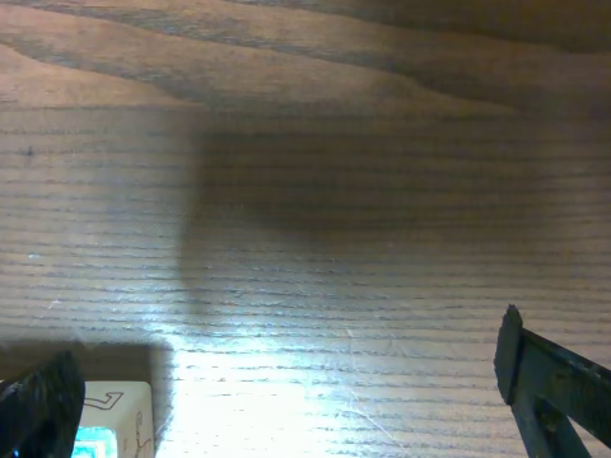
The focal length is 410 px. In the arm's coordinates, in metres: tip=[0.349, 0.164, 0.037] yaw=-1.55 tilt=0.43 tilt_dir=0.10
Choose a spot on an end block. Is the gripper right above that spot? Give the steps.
End block: pixel (112, 420)
Spot straight below the gripper: (284, 329)
Gap right in the image ≈ -0.050 m
Gap up in the image ≈ -0.023 m
Image right, in the arm's axes = (cos(yaw), sin(yaw)) = (cos(-1.55), sin(-1.55)) = (0.021, -1.000)
Image up, in the arm's axes = (-sin(yaw), cos(yaw)) = (1.000, 0.021)
Move = gap right × image right + gap up × image up = -0.050 × (0.021, -1.000) + (-0.023) × (1.000, 0.021) = (-0.024, 0.050) m
Target = tip + move = (0.349, 0.164) + (-0.024, 0.050) = (0.325, 0.214) m
Distance to move = √((-0.024)² + 0.050²) = 0.055 m
Lined up (within 0.02 m)? 0.055 ≥ 0.02, so no
